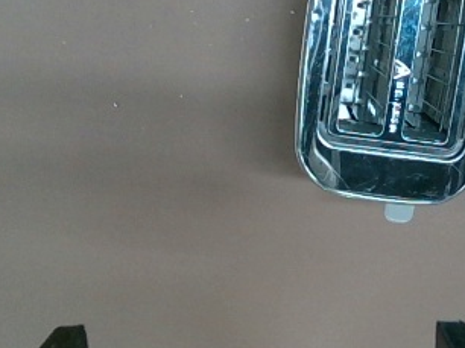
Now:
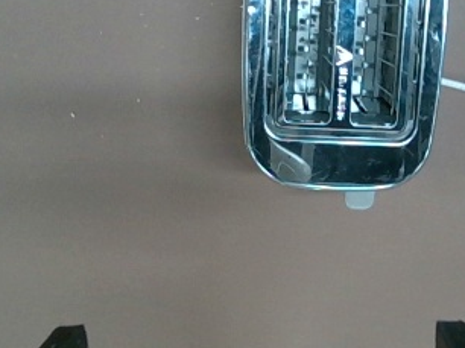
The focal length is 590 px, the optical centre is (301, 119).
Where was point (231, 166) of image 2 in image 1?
[269, 168]
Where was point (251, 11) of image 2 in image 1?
[315, 18]
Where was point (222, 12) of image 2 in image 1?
[272, 16]
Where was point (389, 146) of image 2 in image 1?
[438, 163]
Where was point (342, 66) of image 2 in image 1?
[399, 79]
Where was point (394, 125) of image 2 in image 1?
[444, 142]
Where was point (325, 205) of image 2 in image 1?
[363, 215]
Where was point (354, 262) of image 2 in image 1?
[380, 274]
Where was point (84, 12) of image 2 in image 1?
[136, 5]
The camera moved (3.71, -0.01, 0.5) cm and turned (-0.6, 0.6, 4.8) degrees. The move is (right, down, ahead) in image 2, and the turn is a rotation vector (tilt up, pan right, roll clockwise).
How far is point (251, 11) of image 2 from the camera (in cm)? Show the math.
In image 1: (315, 18)
Lens distortion: small
Without the rotation = (315, 18) rotated by (0.6, -0.6, -4.8) degrees = (300, 11)
Shift in x = 300 − 251 = 49 px
Pixels from centre = 300 − 301 = -1 px
Depth = (focal length × move right − pixels from centre × move ahead) ÷ shift = (590 × 3.71 − (-1) × 0.5) ÷ 49 = (2188.9 − (-0.5)) ÷ 49 = 2189.4 ÷ 49 = 44.7 cm
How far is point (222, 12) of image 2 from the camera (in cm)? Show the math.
In image 1: (272, 16)
Lens distortion: small
Without the rotation = (272, 16) rotated by (0.6, -0.6, -4.8) degrees = (257, 13)
Shift in x = 257 − 222 = 35 px
Pixels from centre = 257 − 301 = -44 px
Depth = (focal length × move right − pixels from centre × move ahead) ÷ shift = (590 × 3.71 − (-44) × 0.5) ÷ 35 = (2188.9 − (-22)) ÷ 35 = 2210.9 ÷ 35 = 63.2 cm
